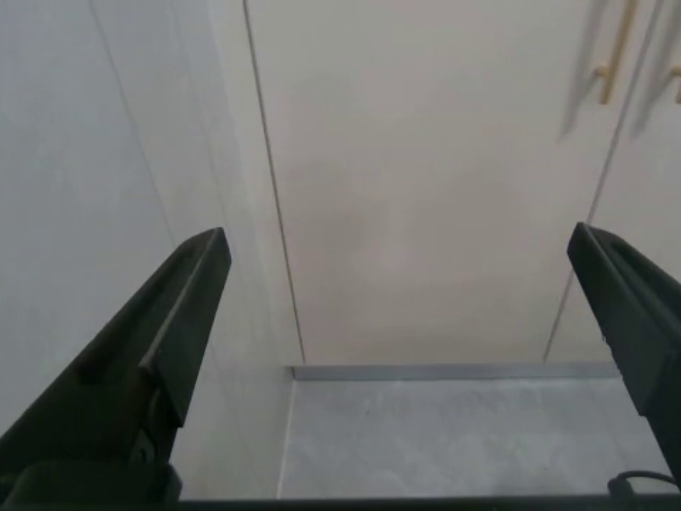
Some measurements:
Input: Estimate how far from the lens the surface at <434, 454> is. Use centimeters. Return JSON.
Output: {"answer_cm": 74.7}
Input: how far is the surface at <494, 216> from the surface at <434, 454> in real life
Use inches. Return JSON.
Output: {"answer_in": 16.7}
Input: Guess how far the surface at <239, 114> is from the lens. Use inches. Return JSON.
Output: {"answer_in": 19.7}
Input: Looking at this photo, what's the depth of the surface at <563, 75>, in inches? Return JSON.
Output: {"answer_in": 17.0}
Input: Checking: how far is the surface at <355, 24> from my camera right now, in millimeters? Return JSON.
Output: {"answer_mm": 421}
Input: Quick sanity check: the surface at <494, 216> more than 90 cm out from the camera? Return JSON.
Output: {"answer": false}
